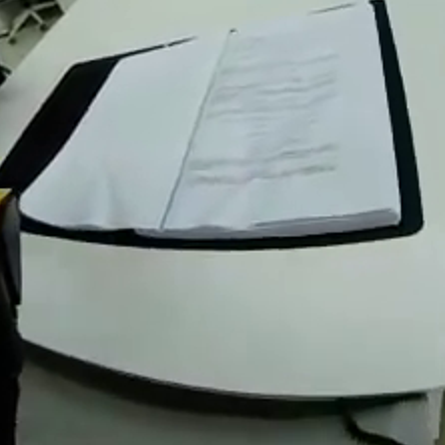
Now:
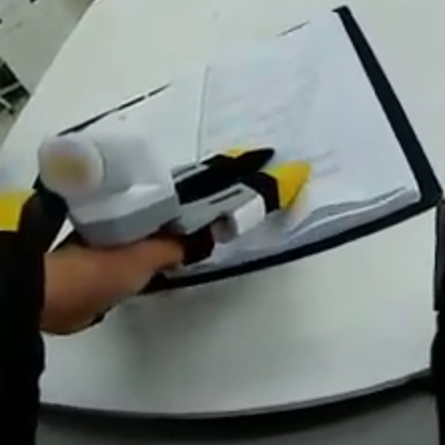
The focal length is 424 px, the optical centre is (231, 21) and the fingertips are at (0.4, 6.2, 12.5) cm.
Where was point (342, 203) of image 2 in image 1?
[323, 204]
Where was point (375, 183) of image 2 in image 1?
[361, 192]
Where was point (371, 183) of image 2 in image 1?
[357, 191]
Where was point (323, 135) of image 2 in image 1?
[325, 127]
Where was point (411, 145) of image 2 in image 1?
[406, 162]
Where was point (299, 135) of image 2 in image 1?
[302, 121]
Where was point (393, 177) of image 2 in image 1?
[380, 191]
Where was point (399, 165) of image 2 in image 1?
[389, 180]
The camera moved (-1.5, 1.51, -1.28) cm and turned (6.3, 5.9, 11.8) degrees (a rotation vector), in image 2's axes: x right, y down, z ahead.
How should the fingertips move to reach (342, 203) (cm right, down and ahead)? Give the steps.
In image 1: (323, 204)
Lens distortion: too large to triangulate
Depth ~ 27.9 cm
Right of the camera ~ 8.0 cm
Down from the camera ~ 13.1 cm
Offset = (right, down, depth) - fingertips = (8.0, 13.1, 27.9) - (0.4, 6.2, 12.5) = (7.6, 6.9, 15.4) cm
Between the fingers? no
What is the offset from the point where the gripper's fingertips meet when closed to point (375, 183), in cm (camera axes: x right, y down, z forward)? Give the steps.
In image 1: (361, 192)
Lens distortion: too large to triangulate
Depth ~ 27.9 cm
Right of the camera ~ 10.5 cm
Down from the camera ~ 11.7 cm
Offset = (right, down, depth) - fingertips = (10.5, 11.7, 27.9) - (0.4, 6.2, 12.5) = (10.1, 5.5, 15.4) cm
Between the fingers? no
